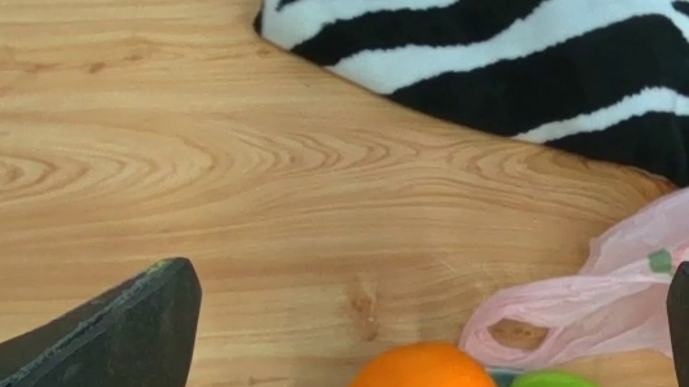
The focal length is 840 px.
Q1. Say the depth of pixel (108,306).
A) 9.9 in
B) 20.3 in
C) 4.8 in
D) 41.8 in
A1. C)

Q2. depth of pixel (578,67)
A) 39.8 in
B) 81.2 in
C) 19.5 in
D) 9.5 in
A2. C)

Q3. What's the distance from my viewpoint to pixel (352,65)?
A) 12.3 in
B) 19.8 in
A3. B)

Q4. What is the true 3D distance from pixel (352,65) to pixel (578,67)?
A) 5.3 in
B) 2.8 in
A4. A)

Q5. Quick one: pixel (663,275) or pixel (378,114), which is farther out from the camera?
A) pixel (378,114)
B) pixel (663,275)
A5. A)

